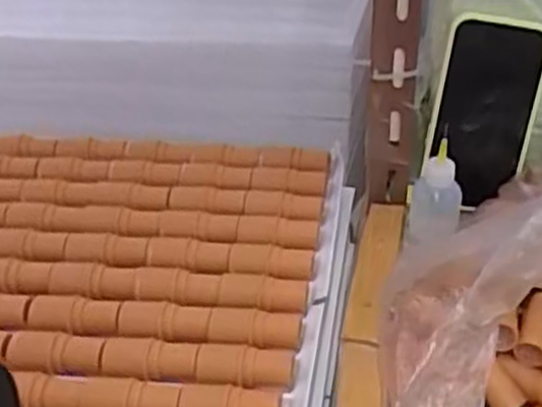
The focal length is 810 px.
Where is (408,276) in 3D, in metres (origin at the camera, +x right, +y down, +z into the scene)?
(0.082, 0.043, 0.479)

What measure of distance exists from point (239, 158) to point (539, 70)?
242 mm

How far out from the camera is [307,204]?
1.933 feet

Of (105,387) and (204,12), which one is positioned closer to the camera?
(105,387)

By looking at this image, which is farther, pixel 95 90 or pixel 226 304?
pixel 95 90

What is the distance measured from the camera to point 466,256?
0.43 metres

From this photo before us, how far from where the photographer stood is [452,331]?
40.8 cm

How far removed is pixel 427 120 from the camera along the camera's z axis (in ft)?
2.03

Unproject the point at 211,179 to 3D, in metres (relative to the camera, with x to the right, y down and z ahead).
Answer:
(-0.045, -0.018, 0.625)

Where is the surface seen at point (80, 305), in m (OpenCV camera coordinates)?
(-0.119, 0.065, 0.529)

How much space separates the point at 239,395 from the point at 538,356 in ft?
0.59

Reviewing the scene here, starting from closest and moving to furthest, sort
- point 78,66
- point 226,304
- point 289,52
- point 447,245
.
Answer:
1. point 447,245
2. point 226,304
3. point 289,52
4. point 78,66

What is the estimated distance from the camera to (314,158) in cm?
63.5

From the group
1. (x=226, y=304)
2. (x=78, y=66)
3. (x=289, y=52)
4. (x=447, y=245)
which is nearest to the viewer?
(x=447, y=245)

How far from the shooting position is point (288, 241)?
560mm

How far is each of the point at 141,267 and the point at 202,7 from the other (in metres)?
0.32

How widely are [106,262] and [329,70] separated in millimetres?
263

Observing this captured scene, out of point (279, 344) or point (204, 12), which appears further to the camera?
point (204, 12)

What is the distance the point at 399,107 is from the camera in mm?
563

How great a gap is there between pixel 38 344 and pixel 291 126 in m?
0.32

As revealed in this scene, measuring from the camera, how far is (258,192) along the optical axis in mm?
605

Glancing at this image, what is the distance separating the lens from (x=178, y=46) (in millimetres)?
735
